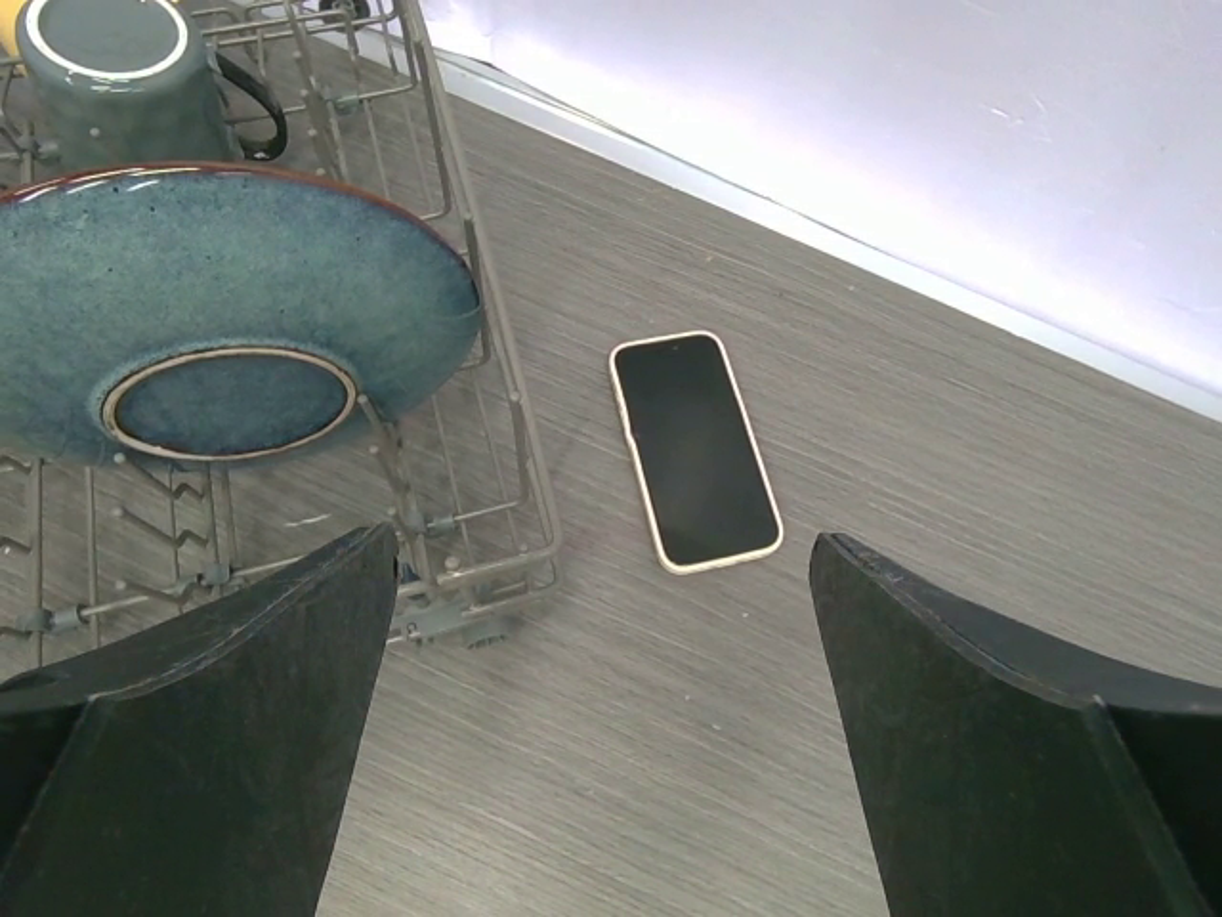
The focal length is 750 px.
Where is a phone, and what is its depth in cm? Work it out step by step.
Location: (695, 451)
Opposite edges: (665, 336), (726, 565)
Size in pixels = √((726 − 665)² + (565 − 336)²) = 237 px
Actual size ≈ 15.2 cm
Distance from the camera = focal length × actual size / size in pixels = 750 × 15.2 / 237 = 48.1 cm
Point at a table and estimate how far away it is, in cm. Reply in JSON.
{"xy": [629, 767], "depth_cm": 39.0}
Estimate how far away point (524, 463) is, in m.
0.45
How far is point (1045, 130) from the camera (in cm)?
44.1
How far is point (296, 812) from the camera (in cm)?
10.4
